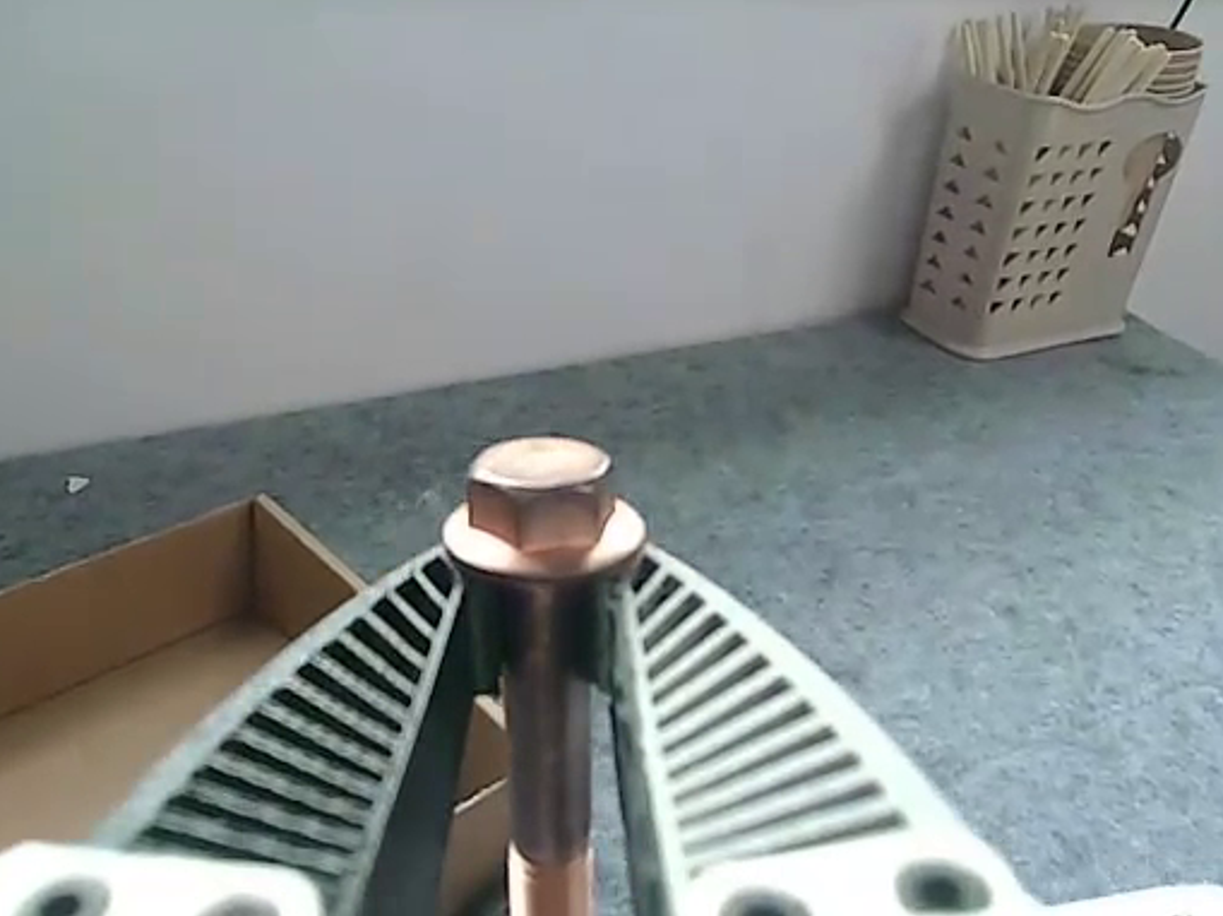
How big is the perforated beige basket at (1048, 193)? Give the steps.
Physical span ~ 15.6 cm
Edge pixels: (1020, 351), (1076, 105)
Apparent span = sqrt((1076 - 1020)**2 + (351 - 105)**2) = 252 px
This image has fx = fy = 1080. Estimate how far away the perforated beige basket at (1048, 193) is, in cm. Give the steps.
Distance from the camera = focal length * physical span / apparent span = 1080 * 15.6 / 252 = 66.9 cm
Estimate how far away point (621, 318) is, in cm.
60.7
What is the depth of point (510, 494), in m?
0.116
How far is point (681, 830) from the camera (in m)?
0.084
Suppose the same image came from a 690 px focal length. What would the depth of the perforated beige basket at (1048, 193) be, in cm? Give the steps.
Distance from the camera = focal length * physical span / apparent span = 690 * 15.6 / 252 = 42.7 cm
